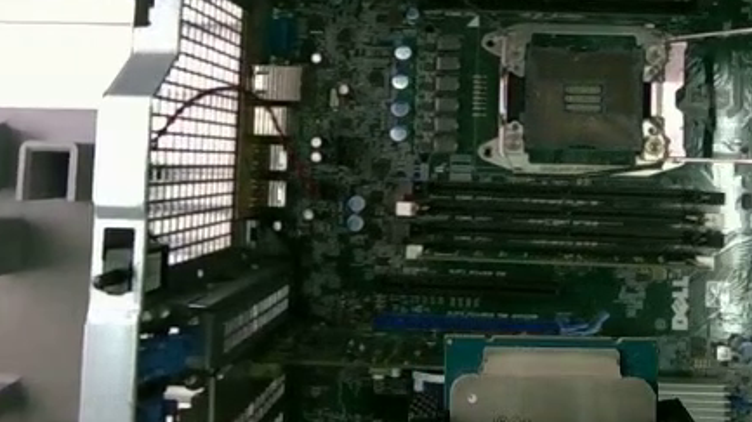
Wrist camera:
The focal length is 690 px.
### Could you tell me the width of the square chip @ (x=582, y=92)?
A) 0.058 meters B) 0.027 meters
A

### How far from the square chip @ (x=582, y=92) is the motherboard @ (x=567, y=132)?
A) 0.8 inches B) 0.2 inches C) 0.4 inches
A

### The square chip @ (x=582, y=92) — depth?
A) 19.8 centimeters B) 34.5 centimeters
B

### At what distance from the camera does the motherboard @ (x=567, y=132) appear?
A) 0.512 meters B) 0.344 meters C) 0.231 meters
B

